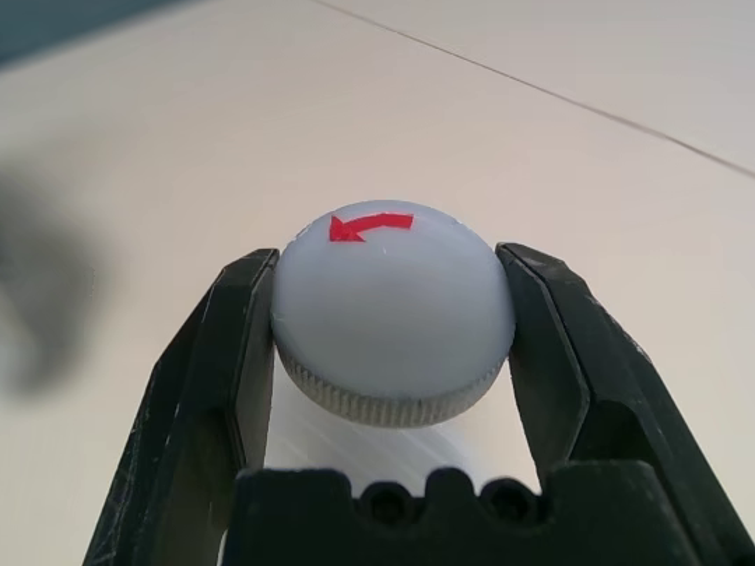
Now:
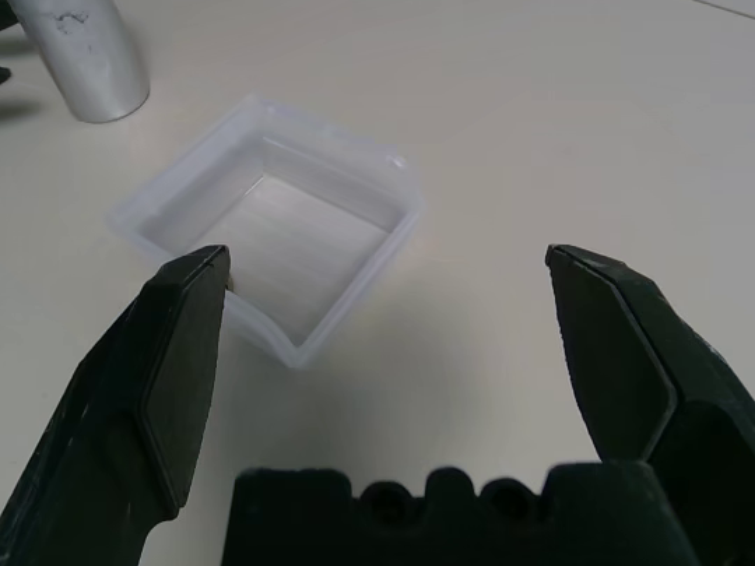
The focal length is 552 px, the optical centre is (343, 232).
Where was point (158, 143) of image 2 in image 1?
hidden
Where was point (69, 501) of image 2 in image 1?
on the gripper
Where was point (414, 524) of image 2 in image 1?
on the gripper
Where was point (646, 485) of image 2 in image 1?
on the gripper
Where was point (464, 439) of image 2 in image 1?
out of view
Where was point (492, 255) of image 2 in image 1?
hidden
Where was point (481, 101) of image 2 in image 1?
hidden
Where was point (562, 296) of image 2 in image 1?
on the gripper
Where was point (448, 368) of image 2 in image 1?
out of view
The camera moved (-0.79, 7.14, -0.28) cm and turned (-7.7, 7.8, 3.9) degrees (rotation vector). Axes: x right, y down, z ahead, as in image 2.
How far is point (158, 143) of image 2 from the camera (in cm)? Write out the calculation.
In image 1: hidden, so can't triangulate
Depth ≈ 33.4 cm
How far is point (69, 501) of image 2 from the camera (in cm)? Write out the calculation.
In image 1: it moves with the camera, so can't triangulate
Depth ≈ 6.6 cm
